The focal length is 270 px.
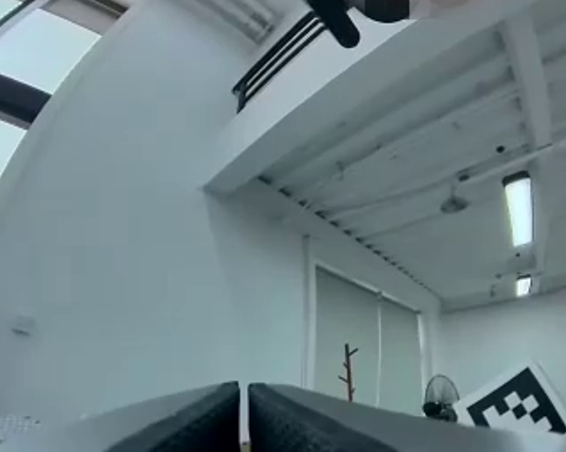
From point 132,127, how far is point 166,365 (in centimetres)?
162.8

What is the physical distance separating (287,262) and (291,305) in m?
0.380

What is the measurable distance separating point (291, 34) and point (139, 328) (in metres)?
2.654

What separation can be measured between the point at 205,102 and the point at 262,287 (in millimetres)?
1743

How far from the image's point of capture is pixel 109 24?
2242mm

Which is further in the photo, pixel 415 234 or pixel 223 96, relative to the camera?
pixel 415 234

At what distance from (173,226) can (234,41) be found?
2.793 meters

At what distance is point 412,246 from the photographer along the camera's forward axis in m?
3.380

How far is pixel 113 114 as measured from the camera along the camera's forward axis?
1.600 meters

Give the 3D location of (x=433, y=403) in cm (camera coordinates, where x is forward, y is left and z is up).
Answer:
(278.4, -193.9, -213.0)

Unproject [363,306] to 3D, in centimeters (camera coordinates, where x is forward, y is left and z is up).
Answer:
(339.9, -107.4, -104.0)

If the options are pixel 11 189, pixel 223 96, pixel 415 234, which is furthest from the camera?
pixel 415 234

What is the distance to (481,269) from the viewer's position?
3929mm

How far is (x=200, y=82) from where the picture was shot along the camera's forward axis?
2.353m

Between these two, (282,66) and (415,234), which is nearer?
(282,66)

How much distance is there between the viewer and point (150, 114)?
1.830 metres

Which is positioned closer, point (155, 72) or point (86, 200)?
point (86, 200)

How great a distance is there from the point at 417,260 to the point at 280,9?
3.876 m

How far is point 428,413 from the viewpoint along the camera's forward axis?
274.5 cm

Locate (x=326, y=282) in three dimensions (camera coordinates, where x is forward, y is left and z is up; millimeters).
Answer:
(2926, -487, -612)

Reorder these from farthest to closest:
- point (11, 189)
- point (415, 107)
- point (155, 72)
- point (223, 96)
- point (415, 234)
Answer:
point (415, 234)
point (223, 96)
point (155, 72)
point (415, 107)
point (11, 189)

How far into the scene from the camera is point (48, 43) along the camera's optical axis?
166.3 cm

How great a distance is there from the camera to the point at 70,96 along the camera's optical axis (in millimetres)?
1393
